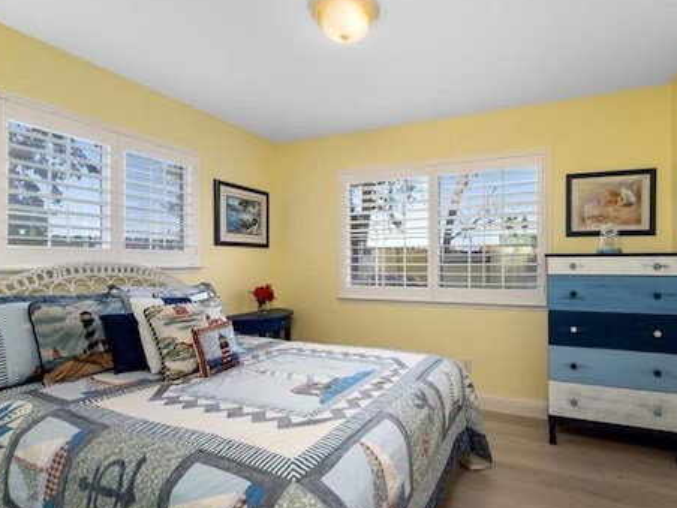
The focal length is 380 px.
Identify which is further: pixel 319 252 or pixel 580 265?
pixel 319 252

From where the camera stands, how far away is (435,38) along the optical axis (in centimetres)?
210

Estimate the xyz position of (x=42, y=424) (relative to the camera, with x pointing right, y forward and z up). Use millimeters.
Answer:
(-1003, 1459, -593)

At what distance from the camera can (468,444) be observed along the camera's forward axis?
211 cm

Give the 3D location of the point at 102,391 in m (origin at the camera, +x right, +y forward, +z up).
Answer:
(-0.97, 1.73, -0.58)

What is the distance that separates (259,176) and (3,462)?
2.90 meters

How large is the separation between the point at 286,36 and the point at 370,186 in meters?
1.63

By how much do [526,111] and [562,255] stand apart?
1.29m

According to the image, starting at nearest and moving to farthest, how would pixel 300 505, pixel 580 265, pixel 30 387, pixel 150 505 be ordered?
pixel 300 505, pixel 150 505, pixel 30 387, pixel 580 265

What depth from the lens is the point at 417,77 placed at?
2552 millimetres

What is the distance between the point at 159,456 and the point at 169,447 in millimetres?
36

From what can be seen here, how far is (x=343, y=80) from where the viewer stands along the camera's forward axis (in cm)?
266

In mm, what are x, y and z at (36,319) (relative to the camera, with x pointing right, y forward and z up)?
(-1344, 1930, -303)

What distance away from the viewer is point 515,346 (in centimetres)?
288

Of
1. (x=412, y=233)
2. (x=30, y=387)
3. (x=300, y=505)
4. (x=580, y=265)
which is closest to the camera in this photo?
(x=300, y=505)

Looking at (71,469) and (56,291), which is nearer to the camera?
(71,469)

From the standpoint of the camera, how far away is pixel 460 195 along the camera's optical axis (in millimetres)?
3147

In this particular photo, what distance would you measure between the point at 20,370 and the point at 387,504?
1.69 m

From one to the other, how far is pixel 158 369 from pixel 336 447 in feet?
3.84

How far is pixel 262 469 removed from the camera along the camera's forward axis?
1038 millimetres

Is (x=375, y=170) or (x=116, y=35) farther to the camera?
(x=375, y=170)

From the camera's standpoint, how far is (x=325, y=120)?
341 cm

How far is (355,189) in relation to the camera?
145 inches
